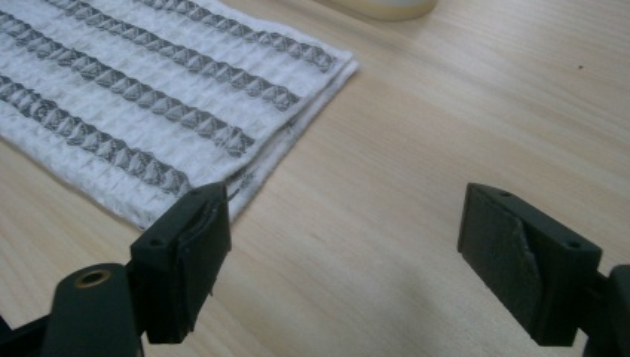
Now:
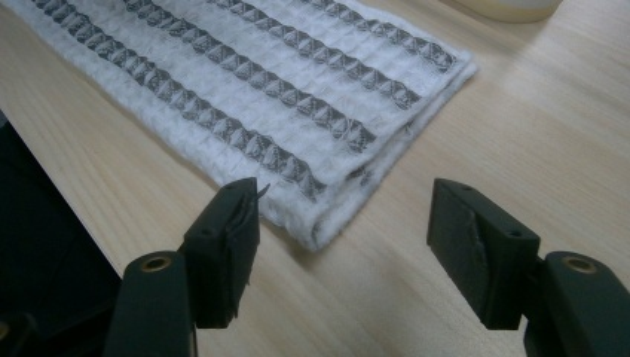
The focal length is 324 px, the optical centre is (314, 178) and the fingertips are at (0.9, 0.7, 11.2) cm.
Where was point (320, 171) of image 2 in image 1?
[197, 179]
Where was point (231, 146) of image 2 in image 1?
[114, 166]
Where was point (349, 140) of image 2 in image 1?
[229, 147]
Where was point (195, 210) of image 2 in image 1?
[83, 233]
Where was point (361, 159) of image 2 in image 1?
[238, 163]
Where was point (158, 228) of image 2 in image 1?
[40, 255]
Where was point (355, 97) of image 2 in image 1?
[238, 105]
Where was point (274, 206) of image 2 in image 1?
[151, 218]
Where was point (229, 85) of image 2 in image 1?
[118, 108]
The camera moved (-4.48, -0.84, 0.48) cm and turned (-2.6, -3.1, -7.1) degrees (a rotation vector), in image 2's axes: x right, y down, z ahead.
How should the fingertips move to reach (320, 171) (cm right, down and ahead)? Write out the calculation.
Same point in image 1: (197, 179)
Lens distortion: small
Corrected for the turn = (197, 179) rotated by (2.6, 3.1, 7.1) degrees = (218, 151)
Shift in x = 218 - 320 = -102 px
Pixels from centre = 218 - 314 = -96 px
Depth = (focal length * move right - pixels from centre * move ahead) / shift = (324 * (-4.48) - (-96) * 0.48) / (-102) = (-1451.52 - (-46.08)) / (-102) = -1405.44 / (-102) = 13.8 cm
Right of the camera = (x - centre x) * depth / focal length = (320 - 314) * 13.8 / 324 = 0.3 cm
Down from the camera = (y - centre y) * depth / focal length = (171 - 178) * 13.8 / 324 = -0.3 cm
From the fingertips = (right, down, depth) - fingertips = (0.3, -0.3, 13.8) - (0.9, 0.7, 11.2) = (-0.6, -1.0, 2.6) cm
Is that point where the fingertips would close? no
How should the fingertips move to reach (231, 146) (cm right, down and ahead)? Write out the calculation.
Same point in image 1: (114, 166)
Lens distortion: small
Corrected for the turn = (114, 166) rotated by (2.6, 3.1, 7.1) degrees = (140, 129)
Shift in x = 140 - 231 = -91 px
Pixels from centre = 140 - 314 = -174 px
Depth = (focal length * move right - pixels from centre * move ahead) / shift = (324 * (-4.48) - (-174) * 0.48) / (-91) = (-1451.52 - (-83.52)) / (-91) = -1368 / (-91) = 15.0 cm
Right of the camera = (x - centre x) * depth / focal length = (231 - 314) * 15.0 / 324 = -3.8 cm
Down from the camera = (y - centre y) * depth / focal length = (146 - 178) * 15.0 / 324 = -1.5 cm
From the fingertips = (right, down, depth) - fingertips = (-3.8, -1.5, 15.0) - (0.9, 0.7, 11.2) = (-4.7, -2.2, 3.8) cm
Is that point where the fingertips would close? no
